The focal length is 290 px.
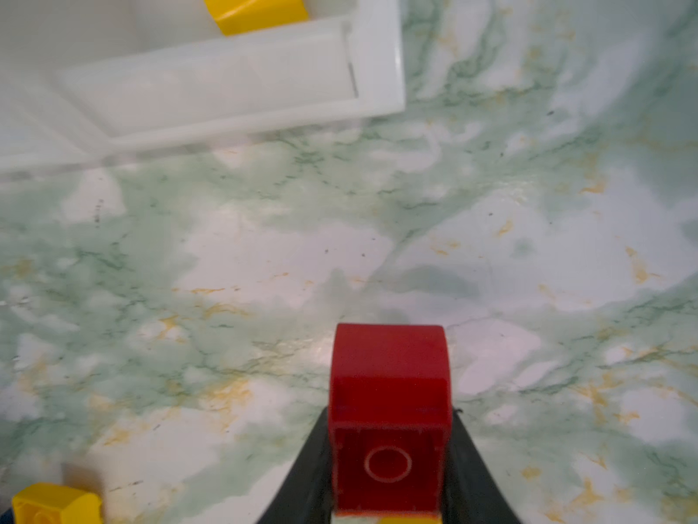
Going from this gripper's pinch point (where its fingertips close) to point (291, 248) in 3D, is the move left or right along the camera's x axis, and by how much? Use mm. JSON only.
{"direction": "left", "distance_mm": 37}

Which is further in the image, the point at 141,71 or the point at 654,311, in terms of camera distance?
the point at 654,311

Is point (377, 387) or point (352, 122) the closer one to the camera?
point (377, 387)

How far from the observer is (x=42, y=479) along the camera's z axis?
0.221 metres

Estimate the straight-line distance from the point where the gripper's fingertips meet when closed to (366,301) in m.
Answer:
0.058

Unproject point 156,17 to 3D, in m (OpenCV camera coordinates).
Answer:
(-0.081, -0.097, 0.133)

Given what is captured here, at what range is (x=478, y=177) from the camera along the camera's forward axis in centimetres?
12.1

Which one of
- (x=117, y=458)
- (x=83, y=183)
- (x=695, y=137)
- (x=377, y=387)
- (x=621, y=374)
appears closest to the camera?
(x=377, y=387)

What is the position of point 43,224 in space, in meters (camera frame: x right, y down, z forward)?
(-0.158, -0.019, 0.174)

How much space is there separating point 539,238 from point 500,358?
5.7 cm

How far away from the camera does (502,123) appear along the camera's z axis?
0.375 ft

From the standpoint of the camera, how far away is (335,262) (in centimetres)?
14.4

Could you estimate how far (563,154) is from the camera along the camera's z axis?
0.112 meters

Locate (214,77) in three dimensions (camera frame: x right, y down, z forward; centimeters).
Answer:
(-4.0, -5.3, 9.4)

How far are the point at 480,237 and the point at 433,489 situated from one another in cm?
9.1

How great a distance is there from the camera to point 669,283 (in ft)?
0.371

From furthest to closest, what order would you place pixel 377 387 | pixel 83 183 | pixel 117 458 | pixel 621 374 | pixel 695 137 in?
pixel 117 458, pixel 83 183, pixel 621 374, pixel 695 137, pixel 377 387

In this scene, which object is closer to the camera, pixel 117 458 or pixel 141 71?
pixel 141 71

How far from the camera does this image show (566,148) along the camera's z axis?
0.111 metres

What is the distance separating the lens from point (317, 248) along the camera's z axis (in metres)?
0.144

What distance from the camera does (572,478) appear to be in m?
0.143

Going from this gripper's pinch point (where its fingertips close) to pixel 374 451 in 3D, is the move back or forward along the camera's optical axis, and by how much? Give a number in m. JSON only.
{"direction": "back", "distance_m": 0.018}

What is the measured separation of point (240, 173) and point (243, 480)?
16.9 centimetres

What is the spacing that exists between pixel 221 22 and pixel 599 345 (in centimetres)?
20.2

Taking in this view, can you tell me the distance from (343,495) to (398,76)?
0.370 feet

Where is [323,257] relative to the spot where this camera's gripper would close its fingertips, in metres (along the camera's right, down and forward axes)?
(-0.021, -0.050, 0.050)

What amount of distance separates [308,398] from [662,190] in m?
0.188
